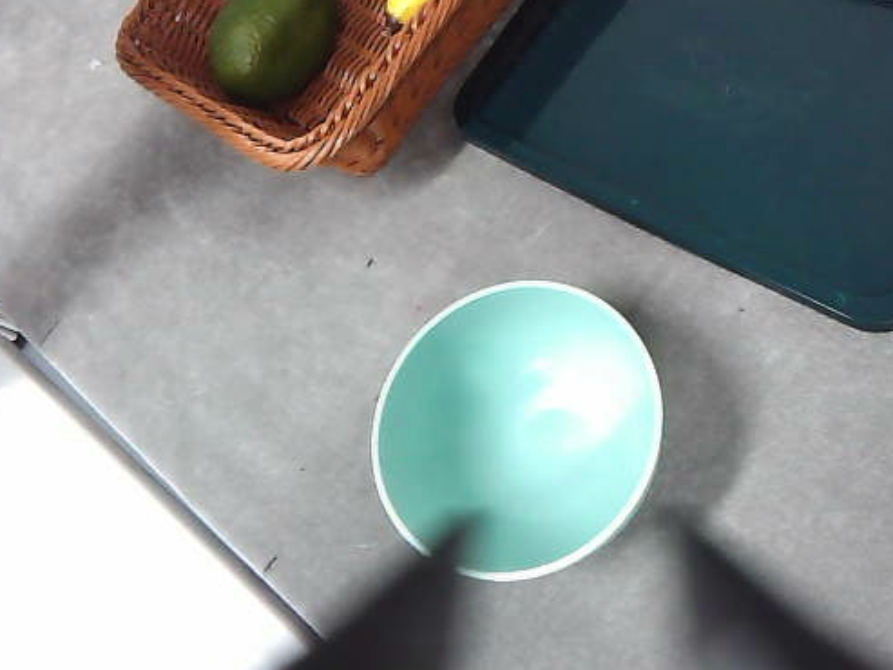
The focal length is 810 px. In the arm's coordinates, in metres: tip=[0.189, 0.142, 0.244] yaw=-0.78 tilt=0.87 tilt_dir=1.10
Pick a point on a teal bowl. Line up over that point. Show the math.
Teal bowl: at (518, 428)
Spot straight below the gripper: (758, 656)
Offset right in the picture ≈ -0.098 m
Offset up in the picture ≈ 0.099 m
Picture right, in the arm's axes = (cos(yaw), sin(yaw)) = (cos(-0.78), sin(-0.78)) = (0.711, -0.703)
Picture up, in the arm's axes = (-sin(yaw), cos(yaw)) = (0.703, 0.711)
Move = offset right × picture right + offset up × picture up = -0.098 × (0.711, -0.703) + 0.099 × (0.703, 0.711) = (0.000, 0.139) m
Goal = tip + move = (0.189, 0.142) + (0.000, 0.139) = (0.189, 0.281) m
Distance to move = √(0.000² + 0.139²) = 0.139 m
Lined up before moving (within 0.02 m)? 0.139 ≥ 0.02, so no
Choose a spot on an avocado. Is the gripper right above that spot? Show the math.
Avocado: at (272, 33)
Spot straight below the gripper: (758, 656)
Offset right in the picture ≈ -0.229 m
Offset up in the picture ≈ 0.324 m
Picture right, in the arm's axes = (cos(yaw), sin(yaw)) = (cos(-0.78), sin(-0.78)) = (0.711, -0.703)
Picture up, in the arm's axes = (-sin(yaw), cos(yaw)) = (0.703, 0.711)
Move = offset right × picture right + offset up × picture up = -0.229 × (0.711, -0.703) + 0.324 × (0.703, 0.711) = (0.065, 0.391) m
Goal = tip + move = (0.189, 0.142) + (0.065, 0.391) = (0.254, 0.533) m
Distance to move = √(0.065² + 0.391²) = 0.396 m
Lined up (within 0.02 m)? 0.396 ≥ 0.02, so no
